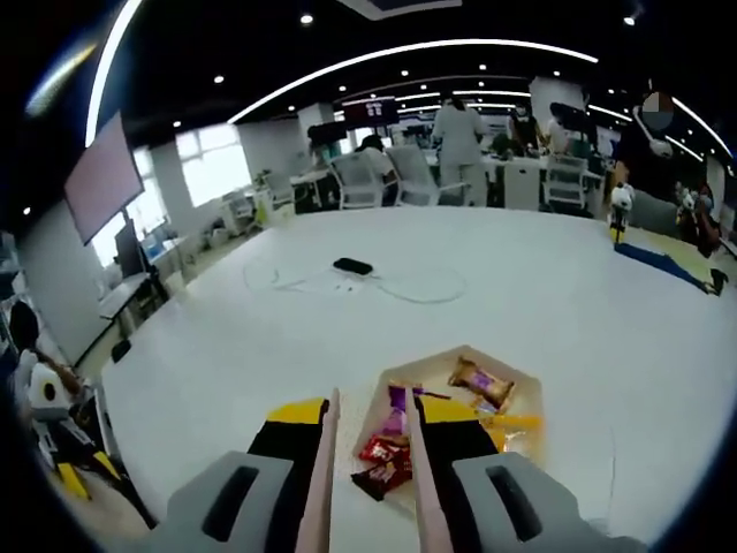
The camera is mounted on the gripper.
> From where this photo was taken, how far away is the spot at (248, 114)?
Somewhere near 4.09 metres.
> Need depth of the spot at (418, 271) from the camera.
That's 0.53 metres.
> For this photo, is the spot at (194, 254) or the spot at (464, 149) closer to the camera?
the spot at (464, 149)
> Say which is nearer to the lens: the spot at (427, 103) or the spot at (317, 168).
The spot at (317, 168) is closer.
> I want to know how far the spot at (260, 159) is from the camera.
About 4.74 metres.
